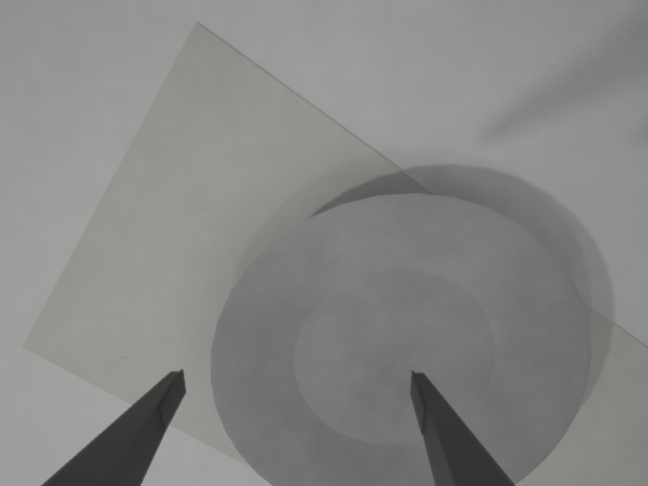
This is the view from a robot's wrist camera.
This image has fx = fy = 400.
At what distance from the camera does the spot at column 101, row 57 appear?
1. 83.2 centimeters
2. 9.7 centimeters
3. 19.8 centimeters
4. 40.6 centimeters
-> 3
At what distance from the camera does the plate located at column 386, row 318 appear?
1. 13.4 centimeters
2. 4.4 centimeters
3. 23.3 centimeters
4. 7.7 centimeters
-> 3
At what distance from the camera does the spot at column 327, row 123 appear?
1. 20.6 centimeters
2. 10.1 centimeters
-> 1
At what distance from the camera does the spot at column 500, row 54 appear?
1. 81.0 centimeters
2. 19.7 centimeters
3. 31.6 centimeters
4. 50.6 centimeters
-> 2
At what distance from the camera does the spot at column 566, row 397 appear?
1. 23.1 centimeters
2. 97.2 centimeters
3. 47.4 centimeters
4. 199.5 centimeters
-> 1
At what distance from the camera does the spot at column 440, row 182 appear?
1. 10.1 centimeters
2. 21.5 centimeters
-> 2
